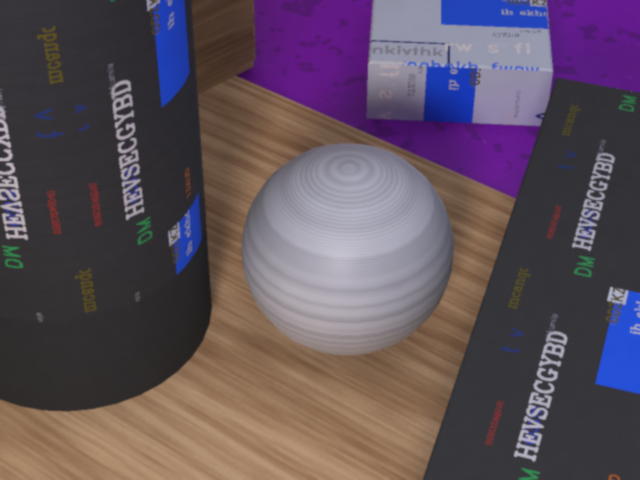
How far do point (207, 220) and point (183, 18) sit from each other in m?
0.14

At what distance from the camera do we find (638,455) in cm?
36.3

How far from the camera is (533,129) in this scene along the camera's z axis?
1.815 feet

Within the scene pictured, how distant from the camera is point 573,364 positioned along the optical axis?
1.266 ft

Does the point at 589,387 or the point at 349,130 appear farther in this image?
the point at 349,130

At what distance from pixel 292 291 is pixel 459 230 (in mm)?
102

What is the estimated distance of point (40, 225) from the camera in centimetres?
39.2

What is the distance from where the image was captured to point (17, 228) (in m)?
0.39

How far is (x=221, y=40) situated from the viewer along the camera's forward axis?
0.56 m

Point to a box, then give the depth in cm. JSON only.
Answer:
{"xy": [460, 61], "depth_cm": 53.9}

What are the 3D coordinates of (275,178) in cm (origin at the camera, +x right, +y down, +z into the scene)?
(-1.4, -1.9, 43.8)

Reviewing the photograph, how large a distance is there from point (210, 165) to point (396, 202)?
128 millimetres

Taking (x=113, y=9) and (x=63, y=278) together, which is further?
(x=63, y=278)

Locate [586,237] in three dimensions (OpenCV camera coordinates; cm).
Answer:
(7.9, -0.1, 42.4)

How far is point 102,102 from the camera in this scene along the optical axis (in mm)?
371

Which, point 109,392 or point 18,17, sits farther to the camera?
point 109,392

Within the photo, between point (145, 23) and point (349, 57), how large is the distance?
9.01 inches

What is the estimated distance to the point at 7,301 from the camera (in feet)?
1.36
